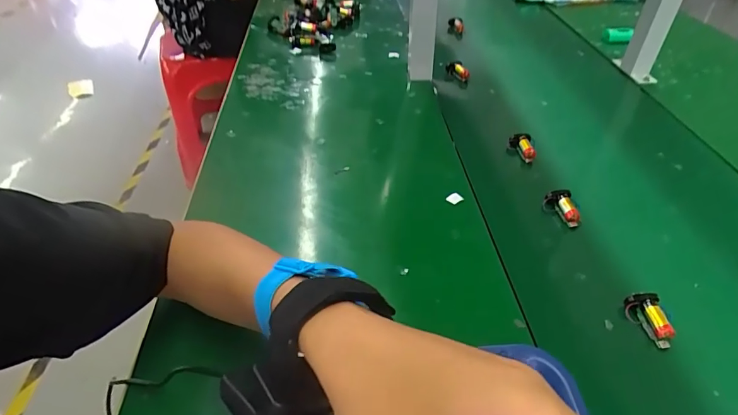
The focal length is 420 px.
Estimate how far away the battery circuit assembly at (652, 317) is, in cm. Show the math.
Edges: (635, 293), (663, 349)
True span: about 6.1 cm
Span in the image = sqrt((663 - 635)^2 + (349 - 293)^2) = 63 px
Distance from the camera = focal length * true span / span in the image = 420 * 6.1 / 63 = 40.7 cm
